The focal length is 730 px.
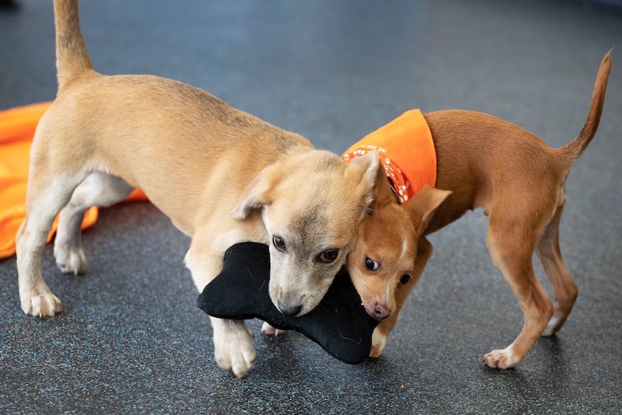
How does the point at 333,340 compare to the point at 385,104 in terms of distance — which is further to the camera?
the point at 385,104

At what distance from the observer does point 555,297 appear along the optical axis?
2920 millimetres

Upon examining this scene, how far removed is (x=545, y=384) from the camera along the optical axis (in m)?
2.62

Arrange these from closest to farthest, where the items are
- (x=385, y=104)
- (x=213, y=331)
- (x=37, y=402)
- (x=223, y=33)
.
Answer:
(x=37, y=402) < (x=213, y=331) < (x=385, y=104) < (x=223, y=33)

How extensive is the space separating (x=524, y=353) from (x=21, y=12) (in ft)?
18.4

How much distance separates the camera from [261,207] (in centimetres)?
226

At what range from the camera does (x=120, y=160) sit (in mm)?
2562

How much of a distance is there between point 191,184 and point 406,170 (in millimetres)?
743

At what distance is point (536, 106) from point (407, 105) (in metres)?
1.09

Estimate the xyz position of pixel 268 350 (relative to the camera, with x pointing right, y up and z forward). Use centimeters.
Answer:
(-15, -52, 264)

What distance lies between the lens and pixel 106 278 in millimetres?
3016

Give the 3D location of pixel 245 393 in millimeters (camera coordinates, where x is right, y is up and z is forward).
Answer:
(-214, -605, 2363)

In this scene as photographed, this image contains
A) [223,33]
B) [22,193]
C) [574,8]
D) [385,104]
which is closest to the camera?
[22,193]

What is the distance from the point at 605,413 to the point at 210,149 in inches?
63.5

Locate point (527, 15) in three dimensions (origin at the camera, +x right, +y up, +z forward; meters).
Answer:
(2.51, 2.22, 8.41)

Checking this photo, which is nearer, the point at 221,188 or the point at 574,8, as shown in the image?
the point at 221,188

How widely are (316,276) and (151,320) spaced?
0.88 metres

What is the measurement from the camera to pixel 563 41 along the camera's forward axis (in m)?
7.51

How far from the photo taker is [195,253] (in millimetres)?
2393

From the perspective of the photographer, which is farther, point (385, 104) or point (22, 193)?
point (385, 104)

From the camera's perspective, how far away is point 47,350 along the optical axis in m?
2.47

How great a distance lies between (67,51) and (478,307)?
6.38ft

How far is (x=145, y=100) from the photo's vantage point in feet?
8.36
